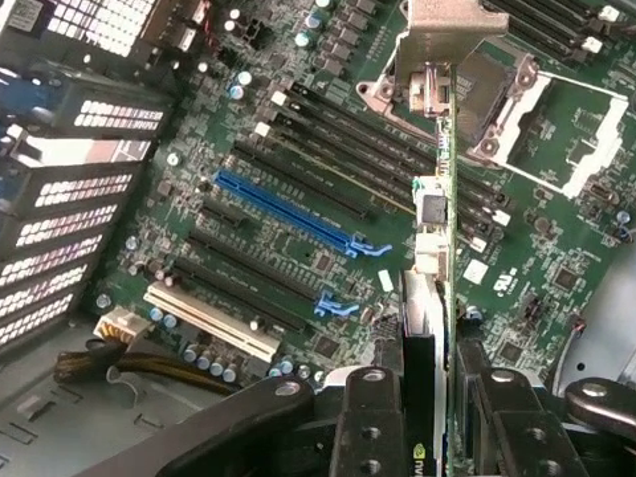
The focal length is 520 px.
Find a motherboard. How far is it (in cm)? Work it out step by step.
Location: (264, 245)
Opposite edges: (179, 62), (602, 275)
Size in the image = sqrt((602 - 179)^2 + (275 - 62)^2) = 474 px
Real size: about 29.3 cm
Depth = focal length * real size / size in the image = 520 * 29.3 / 474 = 32.1 cm
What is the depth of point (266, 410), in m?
0.095
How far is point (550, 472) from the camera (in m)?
0.075
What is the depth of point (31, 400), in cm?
24.8
